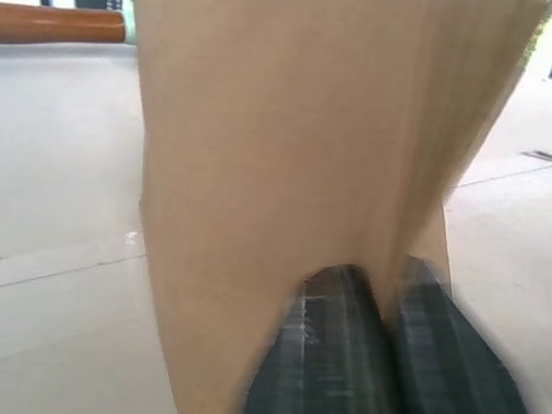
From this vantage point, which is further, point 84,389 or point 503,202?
point 503,202

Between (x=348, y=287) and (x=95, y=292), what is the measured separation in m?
0.163

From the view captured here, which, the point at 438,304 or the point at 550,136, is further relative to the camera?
the point at 550,136

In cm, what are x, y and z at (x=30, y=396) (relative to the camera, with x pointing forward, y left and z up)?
(16.4, 8.0, -6.2)

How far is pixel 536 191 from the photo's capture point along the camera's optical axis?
341mm

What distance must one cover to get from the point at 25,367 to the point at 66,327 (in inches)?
0.84

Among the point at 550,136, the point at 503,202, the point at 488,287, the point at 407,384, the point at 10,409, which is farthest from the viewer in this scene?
the point at 550,136

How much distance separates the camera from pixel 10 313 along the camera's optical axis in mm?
196

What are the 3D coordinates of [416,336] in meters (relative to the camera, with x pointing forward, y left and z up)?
(0.063, -0.019, -0.017)

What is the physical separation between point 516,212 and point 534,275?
7.0 cm

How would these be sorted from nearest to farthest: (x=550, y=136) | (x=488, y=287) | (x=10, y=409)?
(x=10, y=409), (x=488, y=287), (x=550, y=136)

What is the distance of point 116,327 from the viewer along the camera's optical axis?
0.193 meters

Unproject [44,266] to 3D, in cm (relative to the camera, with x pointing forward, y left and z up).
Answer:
(22.1, 9.9, -2.6)

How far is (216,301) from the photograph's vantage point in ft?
0.443

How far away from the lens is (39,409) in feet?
0.525

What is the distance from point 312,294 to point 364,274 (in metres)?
0.012

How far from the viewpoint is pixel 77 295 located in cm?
20.7

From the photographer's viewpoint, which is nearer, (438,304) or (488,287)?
(438,304)

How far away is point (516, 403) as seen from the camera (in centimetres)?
5.7

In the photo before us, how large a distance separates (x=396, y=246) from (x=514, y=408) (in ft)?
0.097

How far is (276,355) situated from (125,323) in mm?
147

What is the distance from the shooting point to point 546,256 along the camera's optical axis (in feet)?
0.874

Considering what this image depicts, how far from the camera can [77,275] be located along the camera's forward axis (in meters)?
0.218
